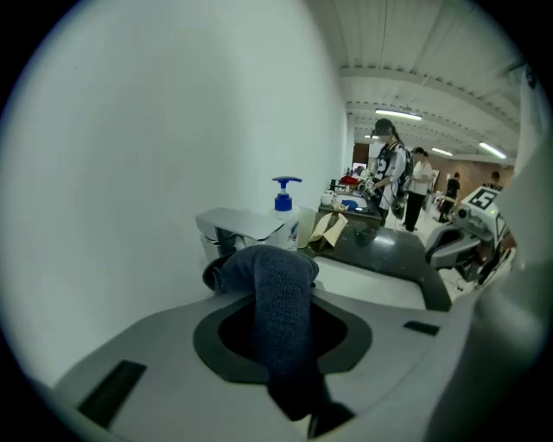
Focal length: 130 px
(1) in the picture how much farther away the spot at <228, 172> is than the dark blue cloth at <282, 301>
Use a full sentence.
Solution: The front-to-back separation from the dark blue cloth at <282, 301> back to the spot at <228, 172> is 0.153 m.
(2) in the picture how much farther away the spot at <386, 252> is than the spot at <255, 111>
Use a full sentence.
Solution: The front-to-back separation from the spot at <255, 111> back to the spot at <386, 252> is 0.090 m.
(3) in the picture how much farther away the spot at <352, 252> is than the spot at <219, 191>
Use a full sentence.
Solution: The front-to-back separation from the spot at <219, 191> back to the spot at <352, 252> is 0.127 m.
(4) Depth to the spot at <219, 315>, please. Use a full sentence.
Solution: The estimated depth of the spot at <219, 315> from the camera is 0.061 m.
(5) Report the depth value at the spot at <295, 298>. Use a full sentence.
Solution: The z-distance from the camera to the spot at <295, 298> is 0.071 m.
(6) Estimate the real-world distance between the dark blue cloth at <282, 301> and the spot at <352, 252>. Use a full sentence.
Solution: Measured point to point, the dark blue cloth at <282, 301> and the spot at <352, 252> are 0.348 m apart.
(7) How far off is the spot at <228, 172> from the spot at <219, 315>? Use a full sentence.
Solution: Taking depth into account, the spot at <219, 315> and the spot at <228, 172> are 0.224 m apart.
